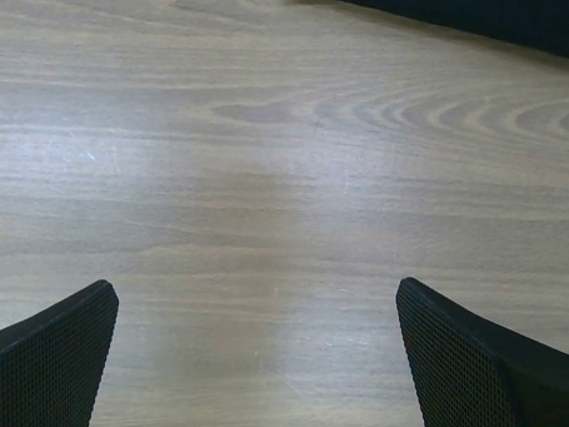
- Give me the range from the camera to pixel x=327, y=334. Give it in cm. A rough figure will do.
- 29 centimetres
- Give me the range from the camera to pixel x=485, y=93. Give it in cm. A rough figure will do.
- 29 centimetres
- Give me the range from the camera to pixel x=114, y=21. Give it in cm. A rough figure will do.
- 28 centimetres
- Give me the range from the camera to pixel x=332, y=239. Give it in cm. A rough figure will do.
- 29 centimetres
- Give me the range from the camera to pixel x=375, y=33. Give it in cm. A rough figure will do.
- 28 centimetres
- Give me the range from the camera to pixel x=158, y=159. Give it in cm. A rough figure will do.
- 28 centimetres
